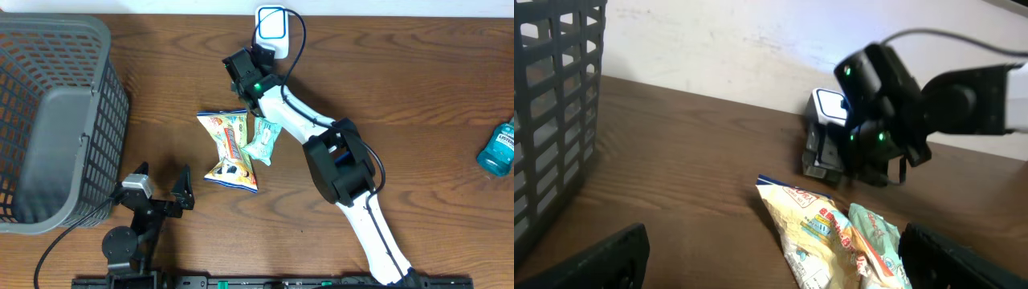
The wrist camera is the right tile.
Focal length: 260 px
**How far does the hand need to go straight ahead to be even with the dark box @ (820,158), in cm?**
24.8 centimetres.

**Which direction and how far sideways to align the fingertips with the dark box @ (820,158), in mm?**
68 millimetres right.

